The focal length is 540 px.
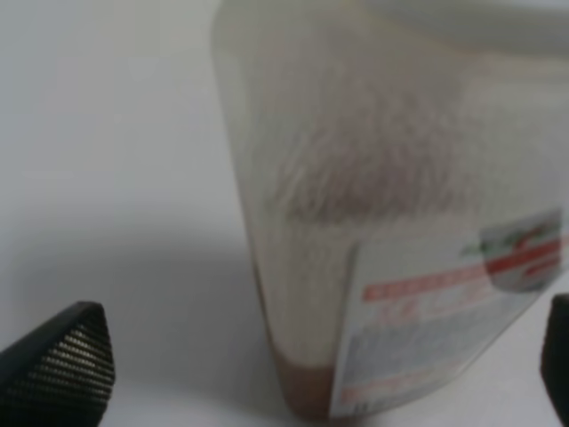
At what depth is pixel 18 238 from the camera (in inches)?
6.80

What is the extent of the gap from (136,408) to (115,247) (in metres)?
0.05

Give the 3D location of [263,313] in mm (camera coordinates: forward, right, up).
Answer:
(159, -6, -30)

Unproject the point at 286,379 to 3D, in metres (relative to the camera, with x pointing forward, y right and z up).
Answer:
(0.146, 0.001, -0.045)

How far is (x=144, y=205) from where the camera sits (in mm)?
181

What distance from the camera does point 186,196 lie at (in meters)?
0.18

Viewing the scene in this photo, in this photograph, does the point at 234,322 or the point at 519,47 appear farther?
the point at 519,47

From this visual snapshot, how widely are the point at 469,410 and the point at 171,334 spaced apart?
8.3 cm

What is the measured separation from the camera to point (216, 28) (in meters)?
0.24

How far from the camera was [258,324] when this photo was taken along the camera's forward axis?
156 millimetres

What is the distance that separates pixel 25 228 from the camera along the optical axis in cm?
17.5

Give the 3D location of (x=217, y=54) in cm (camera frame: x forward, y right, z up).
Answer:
(22.8, -2.8, 6.5)

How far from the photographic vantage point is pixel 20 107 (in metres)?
0.21

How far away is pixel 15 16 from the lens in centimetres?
24.0

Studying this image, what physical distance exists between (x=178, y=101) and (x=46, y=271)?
0.08m

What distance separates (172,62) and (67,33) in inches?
1.99

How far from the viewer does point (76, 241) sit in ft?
0.57

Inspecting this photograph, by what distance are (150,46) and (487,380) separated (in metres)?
0.18

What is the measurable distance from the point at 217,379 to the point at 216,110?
104mm

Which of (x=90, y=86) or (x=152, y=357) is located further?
(x=90, y=86)
